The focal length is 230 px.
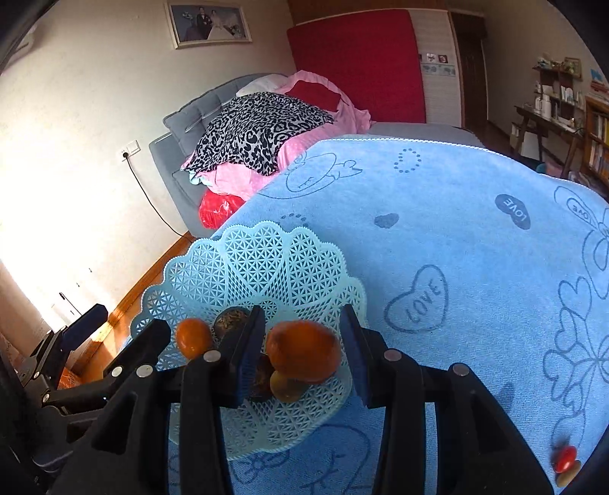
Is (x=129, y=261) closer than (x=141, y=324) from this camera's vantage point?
No

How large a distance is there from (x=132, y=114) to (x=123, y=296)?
131.7 cm

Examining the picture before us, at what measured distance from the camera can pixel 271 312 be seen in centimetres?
22.4

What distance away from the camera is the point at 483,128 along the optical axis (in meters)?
2.909

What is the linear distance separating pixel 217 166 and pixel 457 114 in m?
3.329

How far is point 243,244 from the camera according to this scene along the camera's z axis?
0.806 feet

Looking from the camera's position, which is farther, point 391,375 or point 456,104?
point 456,104

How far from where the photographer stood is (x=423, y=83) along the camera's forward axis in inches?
91.24

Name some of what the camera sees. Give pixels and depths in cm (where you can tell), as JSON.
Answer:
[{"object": "blurred mandarin", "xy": [302, 350], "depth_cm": 13.2}, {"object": "towel", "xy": [456, 198], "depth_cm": 28.3}, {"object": "small red fruit", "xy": [565, 459]}]

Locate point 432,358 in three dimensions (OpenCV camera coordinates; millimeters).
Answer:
(107, 88, 156)

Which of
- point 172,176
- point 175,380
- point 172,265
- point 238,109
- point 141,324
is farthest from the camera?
point 172,176

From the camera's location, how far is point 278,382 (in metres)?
0.148

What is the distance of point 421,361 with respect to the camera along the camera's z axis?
0.157 meters

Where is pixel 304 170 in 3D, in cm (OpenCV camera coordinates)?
(0.4, -15.0, 41.7)

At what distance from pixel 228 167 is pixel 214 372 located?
1.297 m

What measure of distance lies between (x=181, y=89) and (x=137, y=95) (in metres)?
0.418

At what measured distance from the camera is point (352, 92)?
8.819 feet

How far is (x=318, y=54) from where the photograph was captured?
248.3cm
